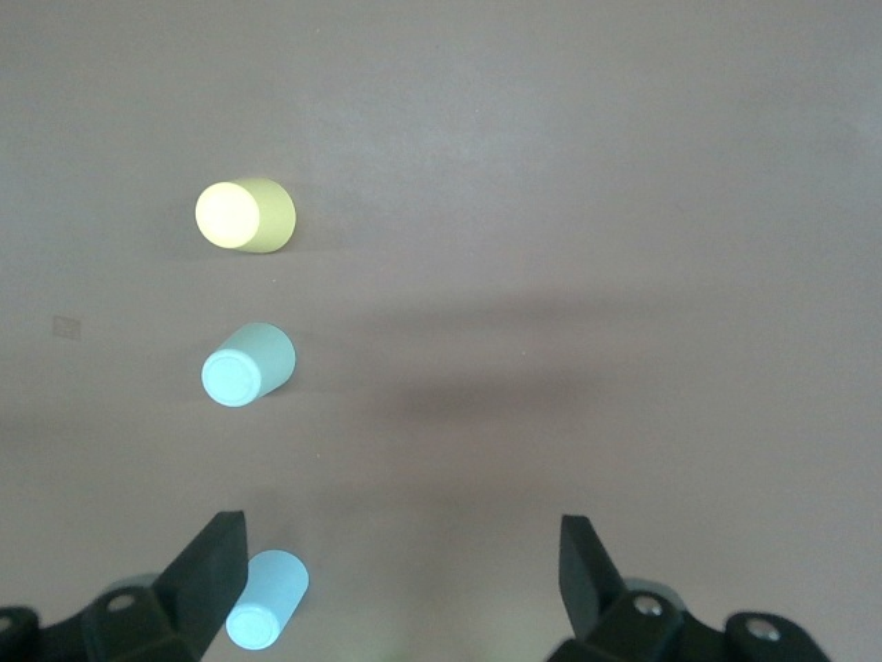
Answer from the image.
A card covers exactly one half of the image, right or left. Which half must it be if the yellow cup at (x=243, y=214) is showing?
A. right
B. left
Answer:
A.
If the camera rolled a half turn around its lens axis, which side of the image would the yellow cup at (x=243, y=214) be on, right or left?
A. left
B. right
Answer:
B.
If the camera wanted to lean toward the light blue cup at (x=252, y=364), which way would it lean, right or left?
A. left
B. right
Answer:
A.
